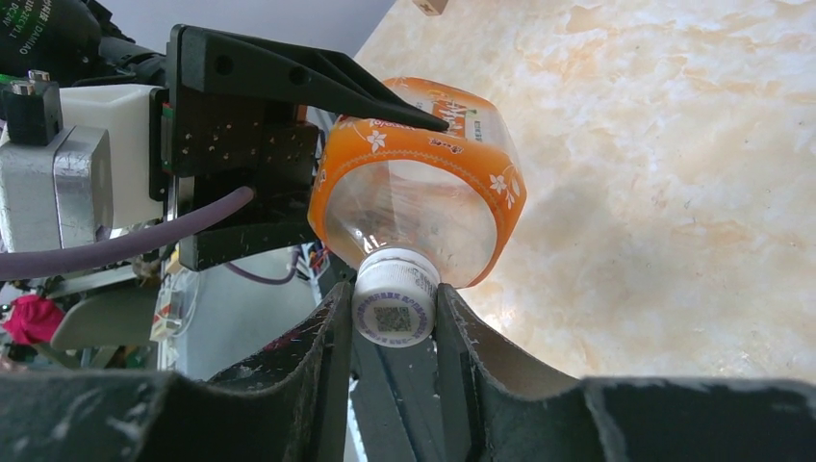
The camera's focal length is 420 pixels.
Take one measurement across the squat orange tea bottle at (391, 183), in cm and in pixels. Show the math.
Physical size ≈ 9.6 cm
Edge pixels: (334, 127), (485, 276)
Size in the image = √((485 - 334)² + (276 - 127)²) = 212 px
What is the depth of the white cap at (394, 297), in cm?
14.1
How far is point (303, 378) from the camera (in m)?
0.069
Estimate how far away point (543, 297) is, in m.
0.318
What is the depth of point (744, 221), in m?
0.245
